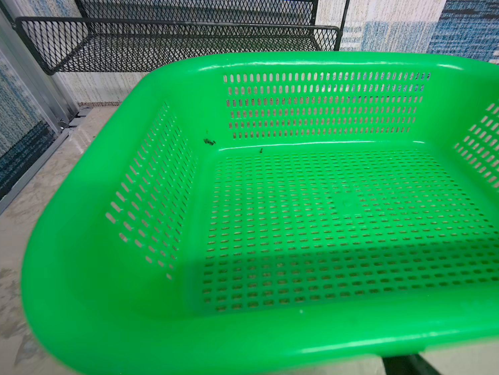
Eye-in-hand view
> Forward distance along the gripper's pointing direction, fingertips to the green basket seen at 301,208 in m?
Looking down the gripper's axis, the fingertips are behind the green basket seen at 301,208 by 0.13 m.
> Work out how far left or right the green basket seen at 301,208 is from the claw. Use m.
The off-center distance of the green basket seen at 301,208 from the gripper centerline is 0.03 m right.
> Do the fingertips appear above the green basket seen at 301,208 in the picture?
No.
